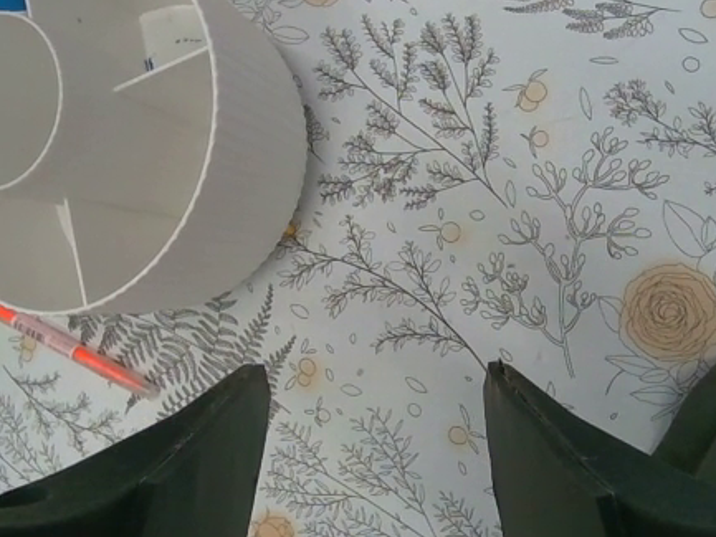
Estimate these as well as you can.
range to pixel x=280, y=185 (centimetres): 27
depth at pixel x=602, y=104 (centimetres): 27
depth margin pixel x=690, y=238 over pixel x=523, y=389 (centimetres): 13
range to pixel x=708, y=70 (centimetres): 25
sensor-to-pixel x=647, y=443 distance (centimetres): 25
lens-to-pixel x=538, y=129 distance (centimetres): 28
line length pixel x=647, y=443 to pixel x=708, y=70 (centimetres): 15
